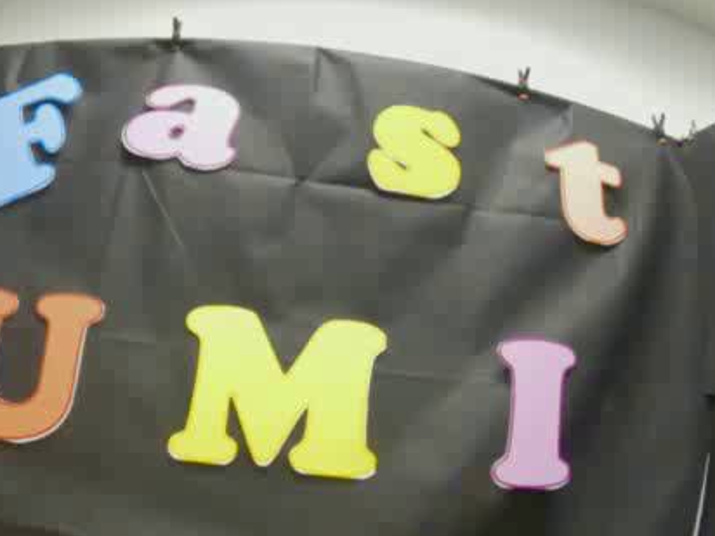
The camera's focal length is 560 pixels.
The distance of the surface at <714, 262> from the surface at <502, 389> is about 64.6 centimetres.
Between the surface at <502, 389> and the surface at <432, 40>, the object deeper in the scene is the surface at <432, 40>.
Taking depth into account, the surface at <6, 146> and the surface at <429, 214> are 84.1 centimetres apart.
Of the two, the surface at <429, 214> and the surface at <236, 351>, the one nearest the camera is the surface at <236, 351>.
The distance from the camera to the surface at <714, 262> comes out to 107.6 centimetres.
The distance from the camera to the surface at <577, 431> comes out to 93.5 centimetres.
In this image, the depth of the surface at <6, 146> is roughly 95.3 centimetres.
